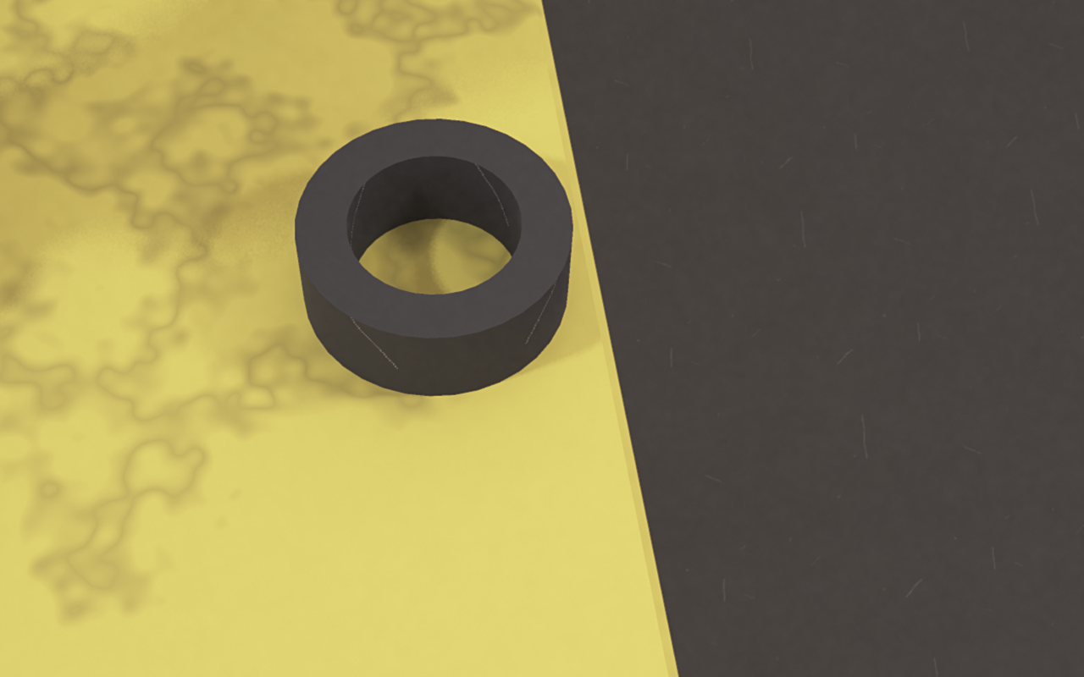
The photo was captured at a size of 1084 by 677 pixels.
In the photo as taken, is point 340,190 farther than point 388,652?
Yes

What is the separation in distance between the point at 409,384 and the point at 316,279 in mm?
26

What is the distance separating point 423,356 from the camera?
28.6cm

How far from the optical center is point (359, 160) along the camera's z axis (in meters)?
0.303

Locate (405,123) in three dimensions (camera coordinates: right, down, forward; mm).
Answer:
(-26, -41, 308)

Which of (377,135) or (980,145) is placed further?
(980,145)

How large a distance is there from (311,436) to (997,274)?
909 millimetres

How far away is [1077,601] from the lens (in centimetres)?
98.7

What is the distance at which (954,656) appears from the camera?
964 mm

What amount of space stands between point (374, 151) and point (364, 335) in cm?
4.0

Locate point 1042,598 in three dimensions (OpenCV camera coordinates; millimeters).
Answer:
(305, 159, 987)

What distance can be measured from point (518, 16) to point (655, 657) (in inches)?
5.90

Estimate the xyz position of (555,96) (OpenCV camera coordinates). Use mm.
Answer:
(3, -51, 340)

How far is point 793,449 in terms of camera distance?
3.411 ft

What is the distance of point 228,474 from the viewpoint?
11.27 inches

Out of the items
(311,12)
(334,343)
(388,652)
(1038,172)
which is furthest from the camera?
(1038,172)

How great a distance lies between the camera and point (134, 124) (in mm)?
331

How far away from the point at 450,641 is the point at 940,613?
0.763m

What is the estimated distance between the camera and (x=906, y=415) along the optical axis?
1057 millimetres

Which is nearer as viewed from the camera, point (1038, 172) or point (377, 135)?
point (377, 135)

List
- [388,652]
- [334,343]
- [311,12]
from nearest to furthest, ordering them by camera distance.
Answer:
[388,652] < [334,343] < [311,12]

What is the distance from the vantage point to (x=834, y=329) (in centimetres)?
109.4
